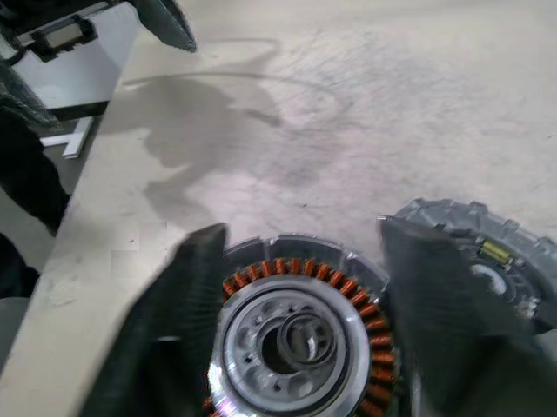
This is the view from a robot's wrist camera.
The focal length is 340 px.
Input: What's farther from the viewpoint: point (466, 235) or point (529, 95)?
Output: point (529, 95)
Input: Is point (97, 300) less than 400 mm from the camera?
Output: yes
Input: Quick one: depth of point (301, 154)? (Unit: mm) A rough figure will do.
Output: 242
